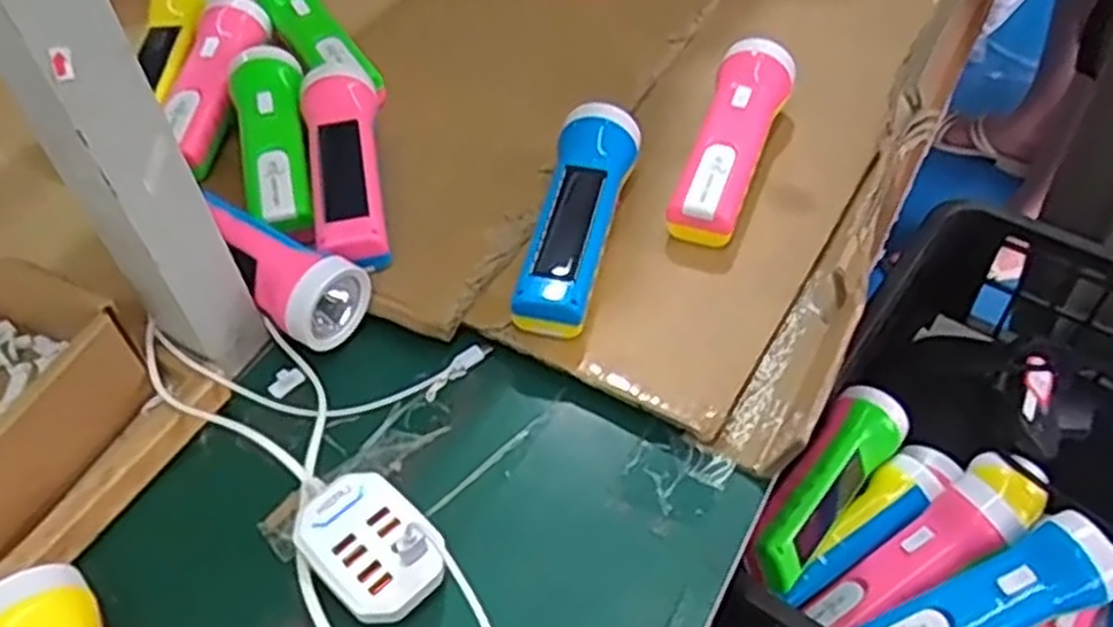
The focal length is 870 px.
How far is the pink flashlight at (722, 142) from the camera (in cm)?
58.3
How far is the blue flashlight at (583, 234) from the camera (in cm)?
54.0
